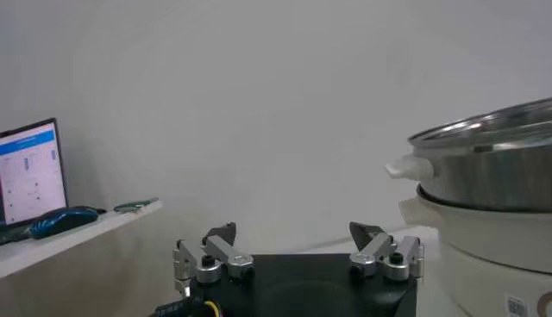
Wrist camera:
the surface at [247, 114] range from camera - 690 millimetres.
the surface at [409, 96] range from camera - 627 millimetres.
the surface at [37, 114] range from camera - 776 millimetres.
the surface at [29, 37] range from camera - 752 millimetres.
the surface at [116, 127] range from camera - 746 millimetres.
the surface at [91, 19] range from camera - 721 millimetres.
